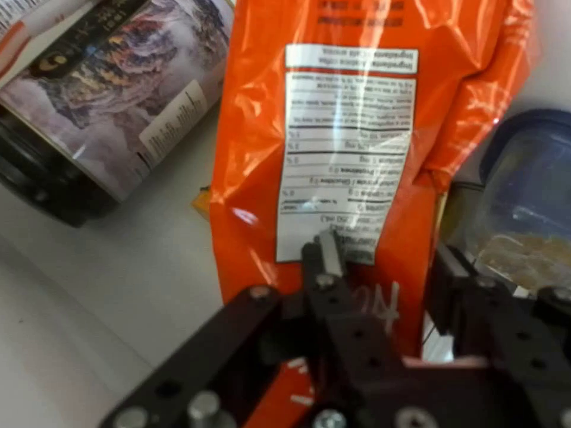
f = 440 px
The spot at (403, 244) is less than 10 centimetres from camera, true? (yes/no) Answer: No
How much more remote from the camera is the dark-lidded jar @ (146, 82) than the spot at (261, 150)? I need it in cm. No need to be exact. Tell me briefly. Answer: In this image, the dark-lidded jar @ (146, 82) is behind the spot at (261, 150) by roughly 12 centimetres.
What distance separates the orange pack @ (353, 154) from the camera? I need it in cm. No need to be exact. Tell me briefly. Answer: The camera is separated from the orange pack @ (353, 154) by 15 centimetres.
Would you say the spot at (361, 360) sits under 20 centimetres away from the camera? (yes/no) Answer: Yes
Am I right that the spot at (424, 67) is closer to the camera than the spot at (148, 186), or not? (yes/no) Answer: Yes
